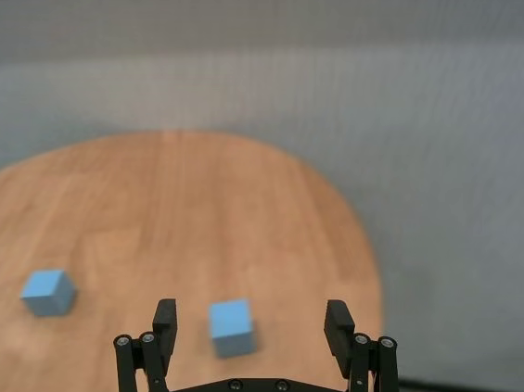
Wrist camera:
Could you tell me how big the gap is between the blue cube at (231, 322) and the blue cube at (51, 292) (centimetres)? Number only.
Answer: 14.2
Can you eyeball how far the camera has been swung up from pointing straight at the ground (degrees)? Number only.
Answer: 52
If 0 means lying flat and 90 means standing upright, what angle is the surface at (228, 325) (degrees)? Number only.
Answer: 1
